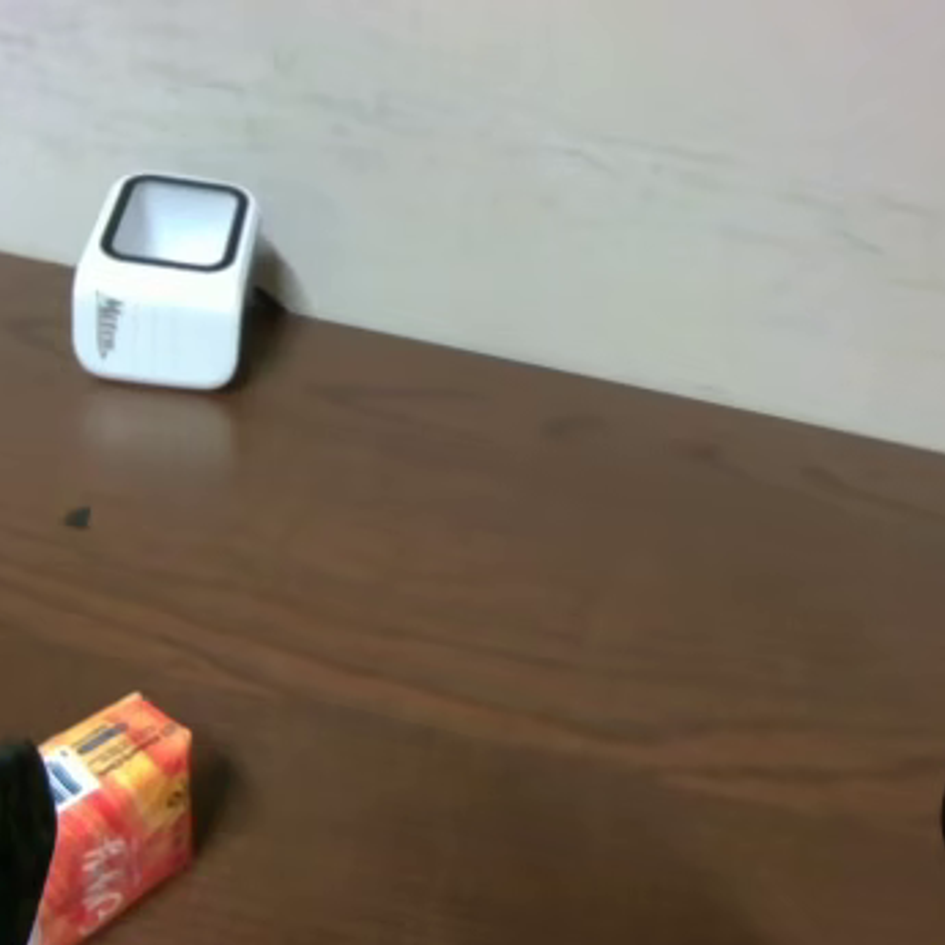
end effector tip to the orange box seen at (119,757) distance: 15.9 centimeters.
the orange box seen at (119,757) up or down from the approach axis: Down.
